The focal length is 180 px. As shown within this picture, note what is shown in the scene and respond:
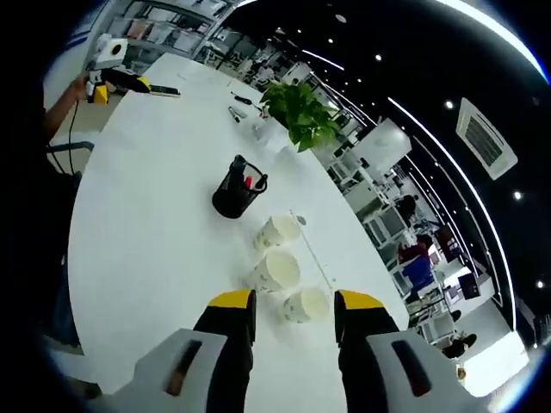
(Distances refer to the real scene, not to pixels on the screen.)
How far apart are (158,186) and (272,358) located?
1.181 feet

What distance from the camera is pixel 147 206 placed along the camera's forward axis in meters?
0.226

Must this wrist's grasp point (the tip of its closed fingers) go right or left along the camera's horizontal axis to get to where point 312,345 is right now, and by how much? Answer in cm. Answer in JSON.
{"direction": "right", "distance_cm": 3.9}

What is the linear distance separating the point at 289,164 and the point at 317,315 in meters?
0.601

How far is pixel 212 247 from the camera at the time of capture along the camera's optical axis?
11.32 inches

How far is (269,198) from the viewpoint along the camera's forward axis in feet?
1.629

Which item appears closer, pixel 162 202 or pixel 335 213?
pixel 162 202

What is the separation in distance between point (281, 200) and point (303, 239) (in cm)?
13.1

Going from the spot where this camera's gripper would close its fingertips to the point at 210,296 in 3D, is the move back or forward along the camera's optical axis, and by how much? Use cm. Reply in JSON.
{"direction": "forward", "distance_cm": 10.8}

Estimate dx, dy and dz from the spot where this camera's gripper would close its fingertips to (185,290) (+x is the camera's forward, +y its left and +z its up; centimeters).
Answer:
(8.4, 15.9, -5.9)

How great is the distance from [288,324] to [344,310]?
284mm

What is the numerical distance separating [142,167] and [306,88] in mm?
609

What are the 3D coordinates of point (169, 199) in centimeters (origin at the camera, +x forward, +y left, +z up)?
(26.5, 20.8, 2.0)

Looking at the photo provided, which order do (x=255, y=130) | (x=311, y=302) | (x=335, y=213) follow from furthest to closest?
(x=335, y=213), (x=255, y=130), (x=311, y=302)

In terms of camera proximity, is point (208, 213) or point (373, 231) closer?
point (208, 213)

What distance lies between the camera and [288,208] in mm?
542

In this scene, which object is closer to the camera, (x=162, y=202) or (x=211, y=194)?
(x=162, y=202)

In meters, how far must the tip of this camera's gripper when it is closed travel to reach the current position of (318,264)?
0.390

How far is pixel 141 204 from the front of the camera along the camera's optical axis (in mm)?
218

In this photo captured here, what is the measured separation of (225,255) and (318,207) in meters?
0.477

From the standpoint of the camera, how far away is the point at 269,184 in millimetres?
538

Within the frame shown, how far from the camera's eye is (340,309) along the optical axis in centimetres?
8.6

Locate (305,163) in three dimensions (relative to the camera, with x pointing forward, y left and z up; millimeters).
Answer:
(915, -86, 247)

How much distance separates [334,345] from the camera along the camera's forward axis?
346 millimetres

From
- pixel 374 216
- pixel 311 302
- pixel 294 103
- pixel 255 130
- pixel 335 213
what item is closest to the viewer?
pixel 311 302

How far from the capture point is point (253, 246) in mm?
361

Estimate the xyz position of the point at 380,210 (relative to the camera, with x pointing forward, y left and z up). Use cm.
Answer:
(246.8, -136.5, 0.3)
